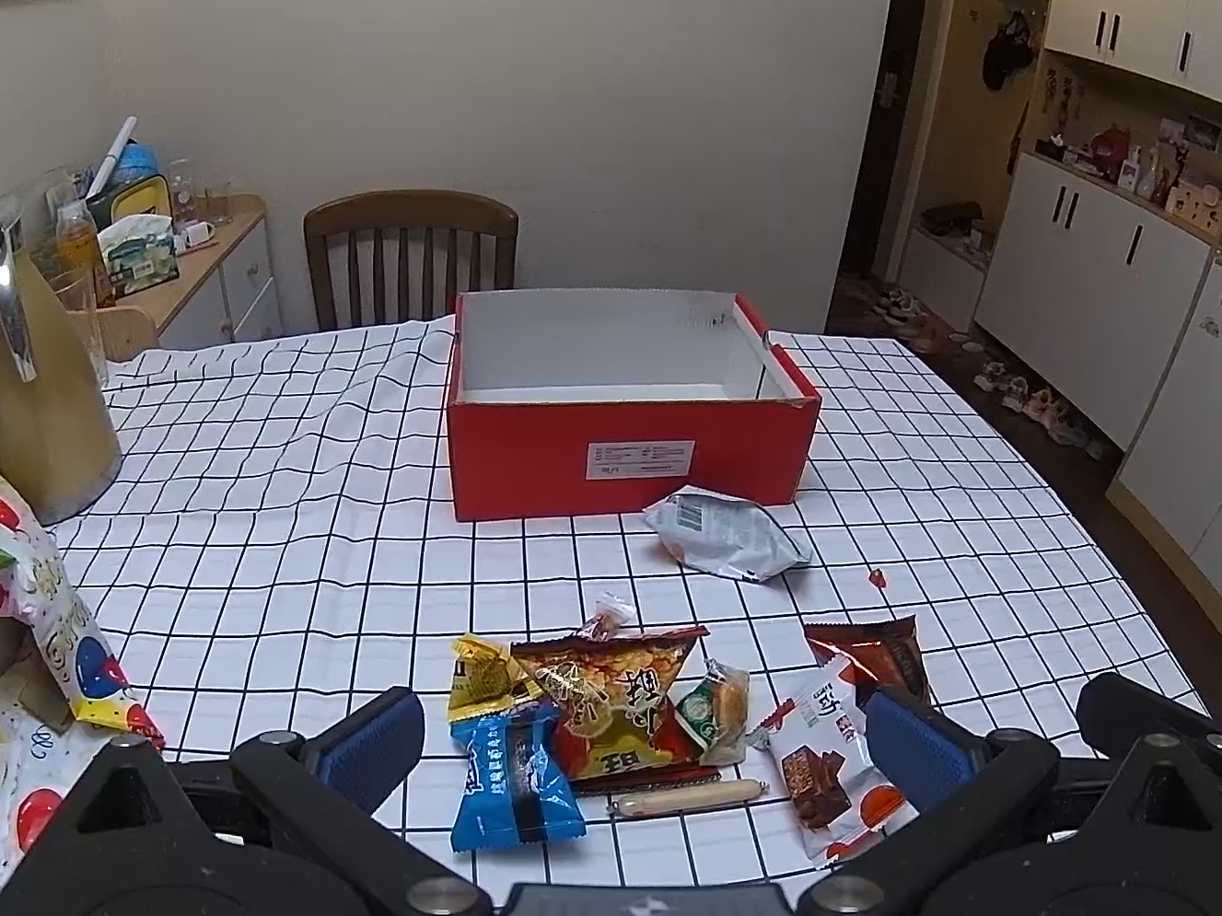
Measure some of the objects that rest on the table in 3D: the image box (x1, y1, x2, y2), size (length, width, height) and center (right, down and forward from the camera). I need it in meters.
- red snack bag: [511, 627, 705, 782], [0.095, 0.055, 0.072], [-0.001, 0.142, 0.349] m
- green snack packet: [676, 659, 750, 766], [0.056, 0.043, 0.041], [0.058, 0.148, 0.374] m
- white snack bag: [644, 486, 811, 582], [0.117, 0.045, 0.035], [0.085, 0.061, 0.503] m

